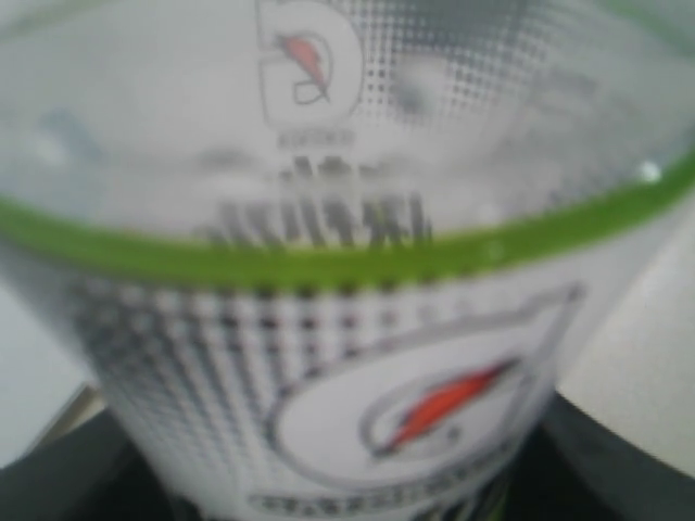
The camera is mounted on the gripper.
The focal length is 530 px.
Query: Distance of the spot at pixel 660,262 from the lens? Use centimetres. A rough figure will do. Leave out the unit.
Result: 22
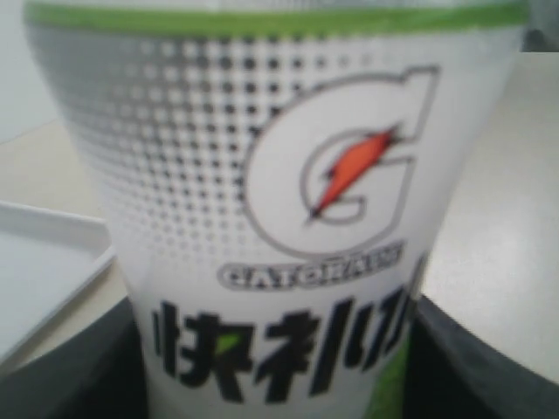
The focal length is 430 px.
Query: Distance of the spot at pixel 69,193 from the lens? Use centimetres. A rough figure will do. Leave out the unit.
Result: 33
